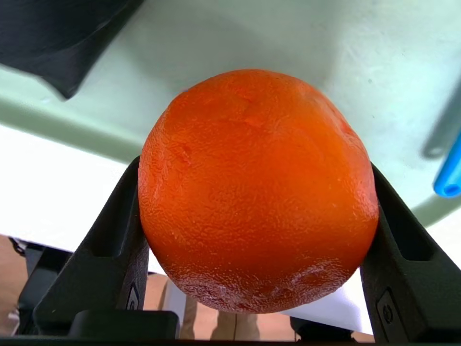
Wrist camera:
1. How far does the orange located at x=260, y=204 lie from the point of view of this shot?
7.3 cm or so.
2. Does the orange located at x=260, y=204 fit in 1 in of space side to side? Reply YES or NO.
NO
